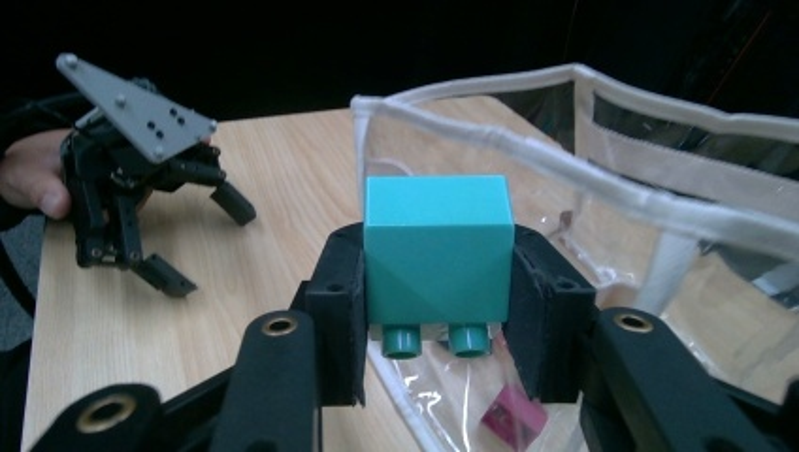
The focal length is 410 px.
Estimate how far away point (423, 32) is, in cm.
145.6
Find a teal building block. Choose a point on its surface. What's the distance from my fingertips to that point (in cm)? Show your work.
Where the fingertips would meet: pixel (431, 250), depth ≈ 11.2 cm
Teal building block: pixel (436, 217), depth ≈ 9.0 cm
Forward = object depth - fingertip depth = 9.0 - 11.2 = -2.2 cm
Right of the fingertips ≈ -0.1 cm
Down from the fingertips ≈ -0.8 cm
Straight-line distance = √(forward² + right² + down²) = √((-2.2)² + (-0.1)² + (-0.8)²) = 2.3 cm
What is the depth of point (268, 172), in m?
0.443
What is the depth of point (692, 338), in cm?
35.2
